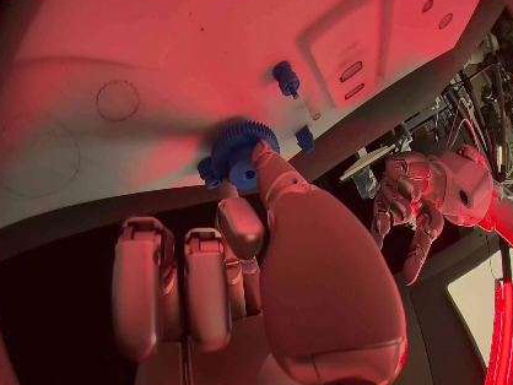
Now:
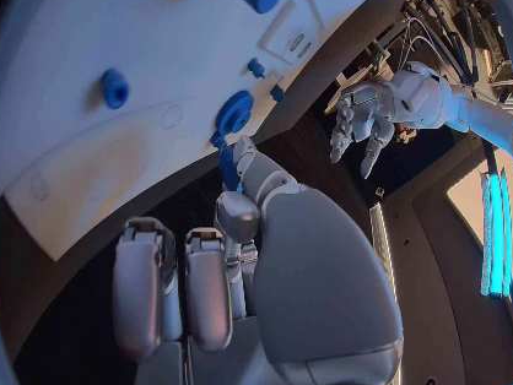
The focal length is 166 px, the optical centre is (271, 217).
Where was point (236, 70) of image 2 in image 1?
[257, 67]
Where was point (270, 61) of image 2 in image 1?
[309, 80]
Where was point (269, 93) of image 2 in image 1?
[294, 134]
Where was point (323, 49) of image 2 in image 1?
[367, 105]
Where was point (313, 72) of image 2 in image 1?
[347, 131]
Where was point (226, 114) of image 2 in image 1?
[224, 136]
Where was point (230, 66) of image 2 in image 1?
[244, 51]
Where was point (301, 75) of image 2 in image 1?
[335, 128]
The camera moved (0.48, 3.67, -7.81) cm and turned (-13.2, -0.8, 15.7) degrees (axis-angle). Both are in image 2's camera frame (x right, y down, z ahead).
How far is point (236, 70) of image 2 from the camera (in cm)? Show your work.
Match in image 1: (257, 67)
Lens distortion: too large to triangulate
Depth ≈ 14.6 cm
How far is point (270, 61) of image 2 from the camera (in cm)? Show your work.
Match in image 1: (309, 80)
Lens distortion: too large to triangulate
Depth ≈ 17.7 cm
